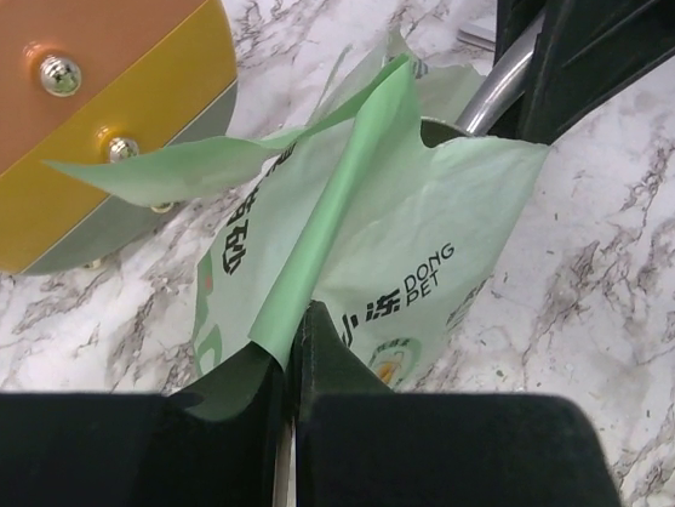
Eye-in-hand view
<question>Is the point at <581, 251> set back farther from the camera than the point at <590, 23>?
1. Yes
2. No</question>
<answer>1</answer>
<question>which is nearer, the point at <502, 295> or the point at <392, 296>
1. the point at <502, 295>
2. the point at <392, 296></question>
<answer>2</answer>
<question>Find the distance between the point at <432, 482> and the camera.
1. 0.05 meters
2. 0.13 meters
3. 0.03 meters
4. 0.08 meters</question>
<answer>3</answer>
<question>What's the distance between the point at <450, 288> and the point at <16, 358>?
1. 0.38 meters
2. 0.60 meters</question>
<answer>1</answer>
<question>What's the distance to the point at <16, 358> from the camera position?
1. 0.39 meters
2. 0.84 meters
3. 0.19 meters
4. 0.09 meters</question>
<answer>1</answer>
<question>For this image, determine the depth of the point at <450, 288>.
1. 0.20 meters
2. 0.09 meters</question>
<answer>1</answer>
